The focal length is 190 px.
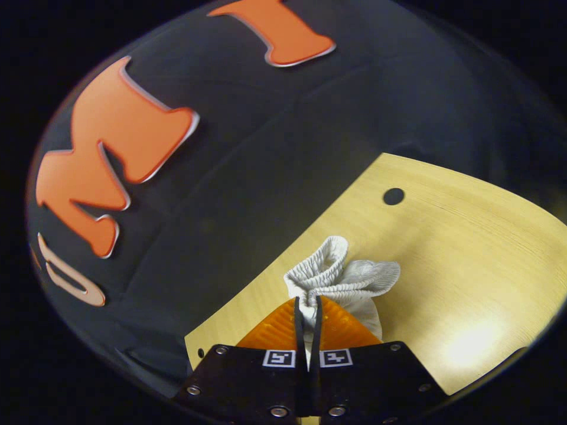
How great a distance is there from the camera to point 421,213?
8.82 inches

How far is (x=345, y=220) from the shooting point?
325 millimetres

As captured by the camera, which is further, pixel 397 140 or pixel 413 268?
pixel 397 140

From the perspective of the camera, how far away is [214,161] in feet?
1.086

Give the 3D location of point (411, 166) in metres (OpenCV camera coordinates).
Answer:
(0.247, -0.105, 0.297)

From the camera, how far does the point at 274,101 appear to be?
0.325m

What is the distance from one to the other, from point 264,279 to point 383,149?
18.86 inches

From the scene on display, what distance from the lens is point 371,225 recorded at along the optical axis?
27.8 cm

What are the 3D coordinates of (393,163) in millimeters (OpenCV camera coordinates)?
(229, -120, 337)

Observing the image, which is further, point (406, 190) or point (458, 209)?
point (406, 190)

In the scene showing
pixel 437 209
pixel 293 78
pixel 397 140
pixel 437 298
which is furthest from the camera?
pixel 397 140

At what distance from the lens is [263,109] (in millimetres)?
325

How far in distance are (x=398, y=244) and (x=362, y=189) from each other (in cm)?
16.6

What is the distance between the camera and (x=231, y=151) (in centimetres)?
33.7

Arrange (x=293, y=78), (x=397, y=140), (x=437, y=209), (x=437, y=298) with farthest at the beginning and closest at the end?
(x=397, y=140)
(x=293, y=78)
(x=437, y=209)
(x=437, y=298)

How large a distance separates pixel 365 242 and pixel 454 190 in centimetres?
17.9

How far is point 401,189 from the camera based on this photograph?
282 mm

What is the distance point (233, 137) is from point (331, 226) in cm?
26.9

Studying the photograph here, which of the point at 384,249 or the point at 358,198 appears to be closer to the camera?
the point at 384,249

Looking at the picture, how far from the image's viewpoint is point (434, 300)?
0.450 feet

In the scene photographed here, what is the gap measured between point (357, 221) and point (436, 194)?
0.482ft

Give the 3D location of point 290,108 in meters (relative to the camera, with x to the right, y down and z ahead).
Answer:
(0.009, -0.248, 0.340)

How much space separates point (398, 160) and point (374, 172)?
2.57 inches
